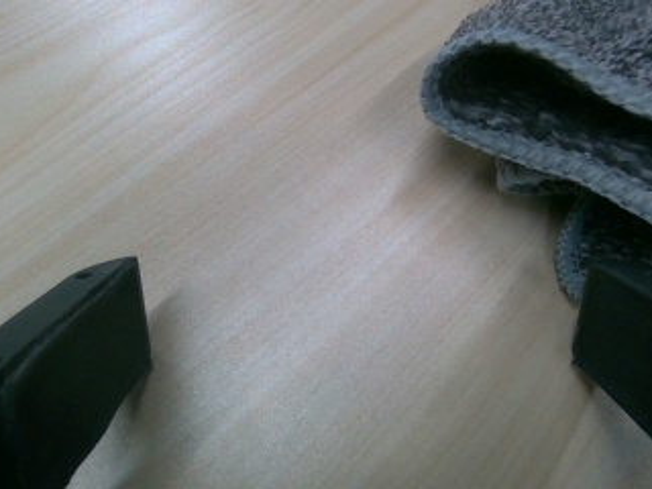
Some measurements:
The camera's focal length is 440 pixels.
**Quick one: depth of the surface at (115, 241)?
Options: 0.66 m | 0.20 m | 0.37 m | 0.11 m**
0.11 m

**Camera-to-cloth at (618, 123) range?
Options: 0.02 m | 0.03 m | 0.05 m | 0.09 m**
0.09 m

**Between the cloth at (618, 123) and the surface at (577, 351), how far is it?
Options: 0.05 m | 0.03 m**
0.05 m

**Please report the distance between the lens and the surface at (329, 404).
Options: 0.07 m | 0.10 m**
0.10 m

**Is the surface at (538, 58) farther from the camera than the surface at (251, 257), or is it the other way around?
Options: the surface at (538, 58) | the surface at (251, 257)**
the surface at (251, 257)

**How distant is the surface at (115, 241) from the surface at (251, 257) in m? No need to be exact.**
0.04 m

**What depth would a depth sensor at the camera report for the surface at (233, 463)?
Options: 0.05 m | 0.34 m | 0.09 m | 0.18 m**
0.09 m

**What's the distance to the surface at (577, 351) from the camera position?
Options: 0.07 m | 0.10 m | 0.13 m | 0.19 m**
0.10 m

